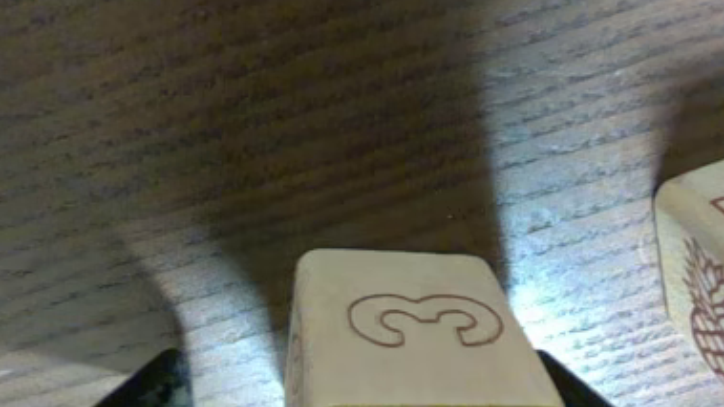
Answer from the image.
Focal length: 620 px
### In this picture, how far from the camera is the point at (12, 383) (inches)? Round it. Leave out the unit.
4

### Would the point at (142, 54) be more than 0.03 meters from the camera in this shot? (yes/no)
Yes

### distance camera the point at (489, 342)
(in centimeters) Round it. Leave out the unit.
8

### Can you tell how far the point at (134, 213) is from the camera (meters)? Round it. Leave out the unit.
0.09

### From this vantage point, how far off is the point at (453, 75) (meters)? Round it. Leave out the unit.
0.08

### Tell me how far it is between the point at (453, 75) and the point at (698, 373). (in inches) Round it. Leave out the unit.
3

